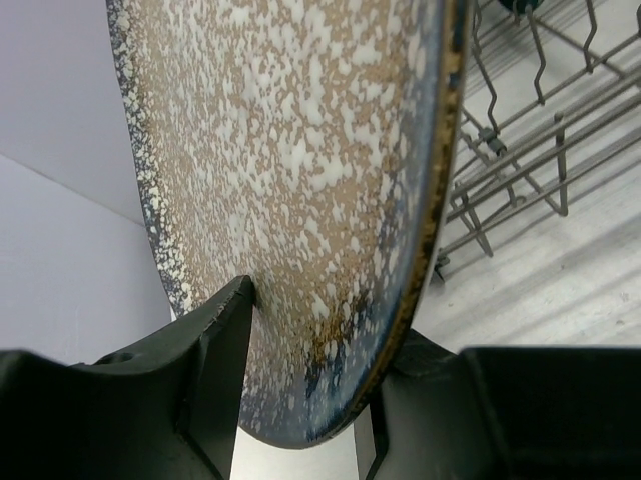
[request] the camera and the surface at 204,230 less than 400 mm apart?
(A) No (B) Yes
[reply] B
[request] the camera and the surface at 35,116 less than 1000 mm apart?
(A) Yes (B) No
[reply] A
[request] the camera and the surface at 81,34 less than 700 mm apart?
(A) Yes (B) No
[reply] A
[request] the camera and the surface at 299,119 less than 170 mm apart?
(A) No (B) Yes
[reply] B
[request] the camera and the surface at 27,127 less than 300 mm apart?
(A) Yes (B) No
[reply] B
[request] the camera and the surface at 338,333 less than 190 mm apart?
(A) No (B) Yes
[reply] B
